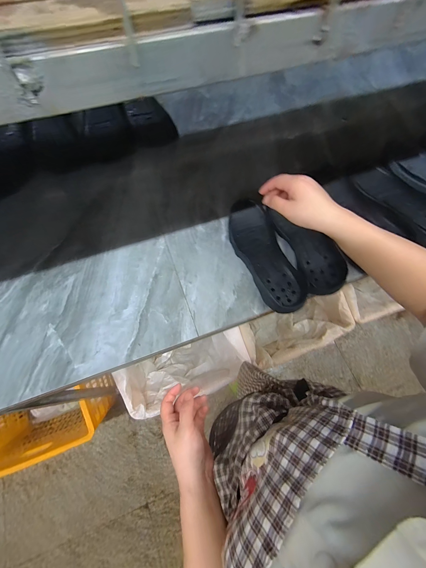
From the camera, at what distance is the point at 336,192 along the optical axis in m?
0.548

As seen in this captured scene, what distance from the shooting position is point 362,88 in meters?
0.769

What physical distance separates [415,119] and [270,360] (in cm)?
89.9

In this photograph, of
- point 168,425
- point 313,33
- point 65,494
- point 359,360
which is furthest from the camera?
point 359,360

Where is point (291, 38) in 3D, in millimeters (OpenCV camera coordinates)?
(56, -174, 164)

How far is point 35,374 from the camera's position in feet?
1.378

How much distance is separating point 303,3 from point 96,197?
52.8 cm

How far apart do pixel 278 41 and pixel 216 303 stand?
37.9 cm

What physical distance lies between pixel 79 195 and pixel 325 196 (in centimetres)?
53.5

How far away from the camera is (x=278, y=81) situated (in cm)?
74.6

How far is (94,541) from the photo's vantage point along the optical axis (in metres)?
1.053

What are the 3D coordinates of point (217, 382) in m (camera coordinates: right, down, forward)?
(0.015, 0.367, 0.866)

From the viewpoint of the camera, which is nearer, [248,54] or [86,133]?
[248,54]

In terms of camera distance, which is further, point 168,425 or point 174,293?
point 174,293

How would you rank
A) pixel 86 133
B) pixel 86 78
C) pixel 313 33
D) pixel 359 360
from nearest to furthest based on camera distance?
pixel 86 78, pixel 313 33, pixel 86 133, pixel 359 360

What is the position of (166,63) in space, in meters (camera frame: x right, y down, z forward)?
(-0.030, -0.143, 0.149)

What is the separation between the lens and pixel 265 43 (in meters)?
0.159

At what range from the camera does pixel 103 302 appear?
1.544 feet

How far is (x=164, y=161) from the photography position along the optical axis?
608 mm

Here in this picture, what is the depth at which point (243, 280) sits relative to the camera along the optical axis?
0.495 m

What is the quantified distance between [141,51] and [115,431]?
146.5 cm

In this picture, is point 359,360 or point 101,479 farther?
point 359,360

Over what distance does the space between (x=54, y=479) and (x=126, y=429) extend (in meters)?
0.391
